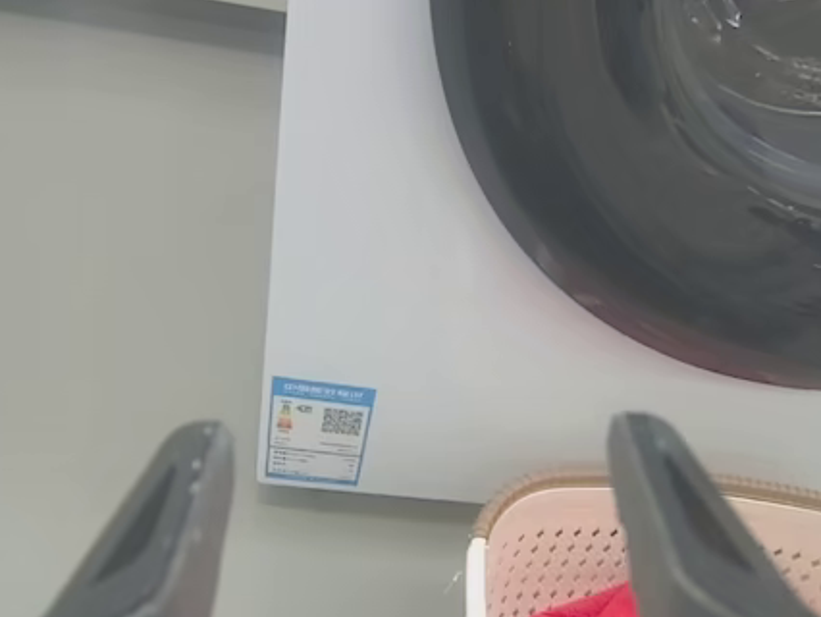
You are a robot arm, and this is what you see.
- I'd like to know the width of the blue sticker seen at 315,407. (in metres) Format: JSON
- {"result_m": 0.068}
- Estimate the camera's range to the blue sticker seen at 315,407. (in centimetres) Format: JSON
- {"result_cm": 64.1}
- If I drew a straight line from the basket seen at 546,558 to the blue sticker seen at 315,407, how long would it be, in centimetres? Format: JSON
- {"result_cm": 18.5}
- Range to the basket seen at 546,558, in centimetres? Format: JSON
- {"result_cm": 63.6}
